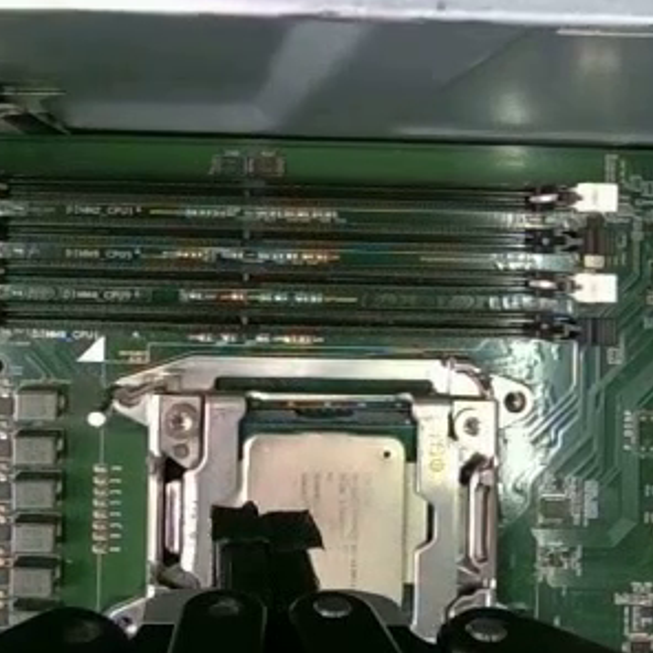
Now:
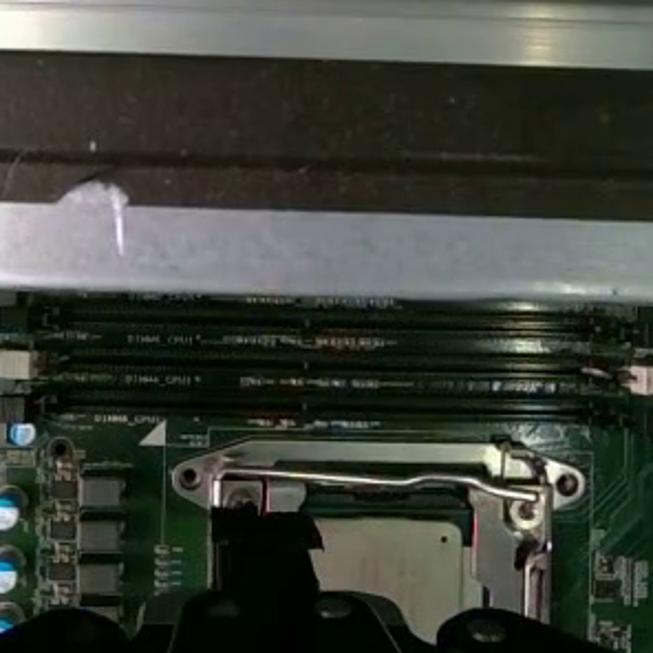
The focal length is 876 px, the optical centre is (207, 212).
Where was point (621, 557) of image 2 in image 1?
[570, 475]
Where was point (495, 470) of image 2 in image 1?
[441, 387]
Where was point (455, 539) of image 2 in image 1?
[398, 454]
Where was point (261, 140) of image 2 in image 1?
out of view
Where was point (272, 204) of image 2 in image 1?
out of view
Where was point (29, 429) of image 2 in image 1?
out of view
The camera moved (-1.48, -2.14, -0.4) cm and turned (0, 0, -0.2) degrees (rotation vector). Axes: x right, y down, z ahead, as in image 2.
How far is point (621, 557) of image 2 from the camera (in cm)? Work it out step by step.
Same point in image 1: (570, 475)
Lens distortion: small
Corrected for the turn = (570, 475) rotated by (0, 0, 0.2) degrees = (569, 476)
Disparity in y = 476 - 557 = -81 px
Pixels from centre = 476 - 212 = 264 px
Depth = (focal length × move down - pixels from centre × move ahead) / disparity = (876 × (-2.14) - 264 × (-0.4)) / (-81) = (-1874.64 - (-105.6)) / (-81) = -1769.04 / (-81) = 21.8 cm
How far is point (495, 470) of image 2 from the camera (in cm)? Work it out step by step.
Same point in image 1: (441, 387)
Lens distortion: small
Corrected for the turn = (441, 387) rotated by (0, 0, 0.2) degrees = (440, 388)
Disparity in y = 388 - 470 = -82 px
Pixels from centre = 388 - 212 = 176 px
Depth = (focal length × move down - pixels from centre × move ahead) / disparity = (876 × (-2.14) - 176 × (-0.4)) / (-82) = (-1874.64 - (-70.4)) / (-82) = -1804.24 / (-82) = 22.0 cm
